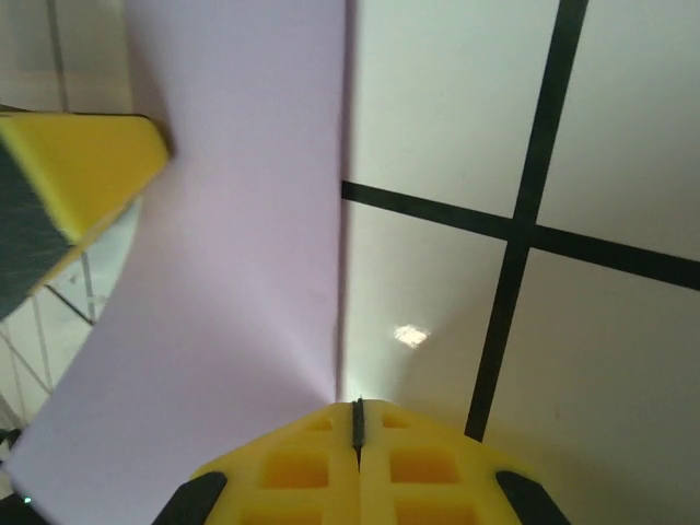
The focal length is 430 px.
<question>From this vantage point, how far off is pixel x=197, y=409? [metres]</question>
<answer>0.164 metres</answer>
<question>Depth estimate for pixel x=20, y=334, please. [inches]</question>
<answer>13.3 inches</answer>
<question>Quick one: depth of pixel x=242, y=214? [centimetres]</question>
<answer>12.1 centimetres</answer>
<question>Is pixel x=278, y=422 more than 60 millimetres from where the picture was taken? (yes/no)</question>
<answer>yes</answer>
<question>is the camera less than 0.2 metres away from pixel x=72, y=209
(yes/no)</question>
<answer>yes</answer>
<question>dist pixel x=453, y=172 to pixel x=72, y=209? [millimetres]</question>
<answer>100 millimetres</answer>
